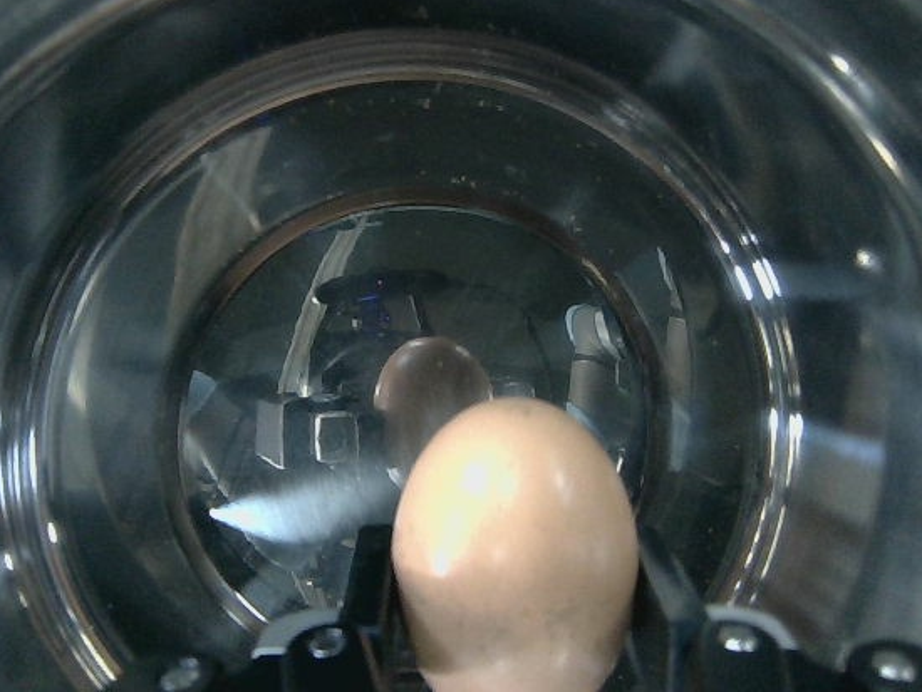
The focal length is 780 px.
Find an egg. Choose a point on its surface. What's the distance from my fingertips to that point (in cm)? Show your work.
Where the fingertips would meet: at (507, 570), depth ≈ 16.0 cm
Egg: at (515, 531), depth ≈ 13.5 cm
Forward = object depth - fingertip depth = 13.5 - 16.0 = -2.5 cm
Right of the fingertips ≈ 0.0 cm
Down from the fingertips ≈ -1.6 cm
Distance = √(forward² + right² + down²) = √((-2.5)² + 0.0² + (-1.6)²) = 3.0 cm
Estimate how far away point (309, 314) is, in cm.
20.7
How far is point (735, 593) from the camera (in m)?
0.199
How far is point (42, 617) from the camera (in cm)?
17.9
